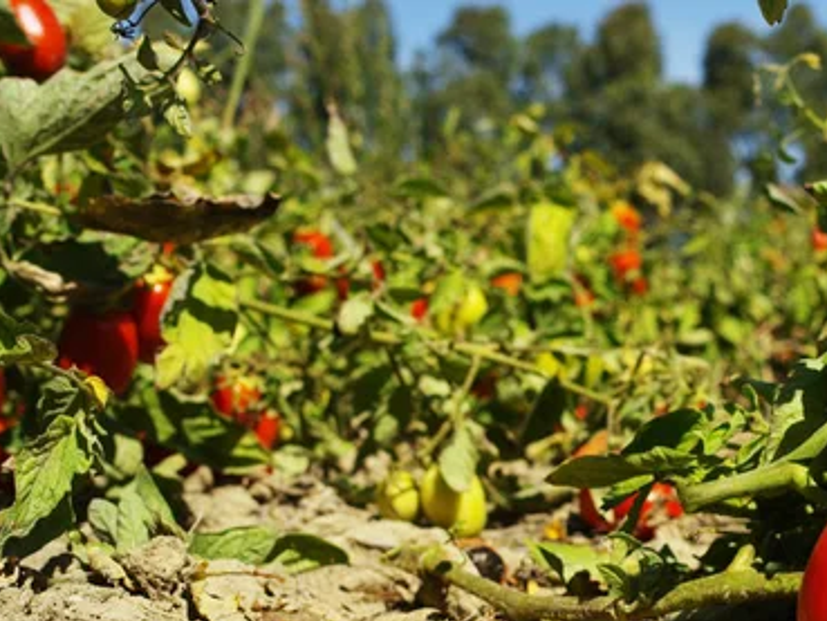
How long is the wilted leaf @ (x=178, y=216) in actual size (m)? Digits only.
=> 0.084
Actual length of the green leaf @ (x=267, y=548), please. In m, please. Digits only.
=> 0.069
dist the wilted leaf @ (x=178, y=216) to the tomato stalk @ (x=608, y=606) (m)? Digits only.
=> 0.253
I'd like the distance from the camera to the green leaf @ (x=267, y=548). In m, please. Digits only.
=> 0.989
